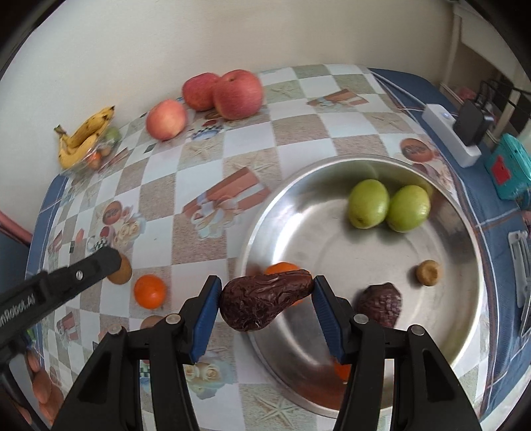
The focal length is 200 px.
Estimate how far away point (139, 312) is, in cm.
18.4
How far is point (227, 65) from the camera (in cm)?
30.9
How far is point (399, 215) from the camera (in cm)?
14.9
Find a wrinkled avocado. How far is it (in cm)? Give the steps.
Pixel: (265, 303)
Opposite edges: (258, 271), (274, 318)
Span in pixels = √((274 - 258)² + (318 - 271)²) = 50 px
Actual span ≈ 2.7 cm
Distance from the camera = focal length · actual span / span in pixels = 200 · 2.7 / 50 = 10.8 cm
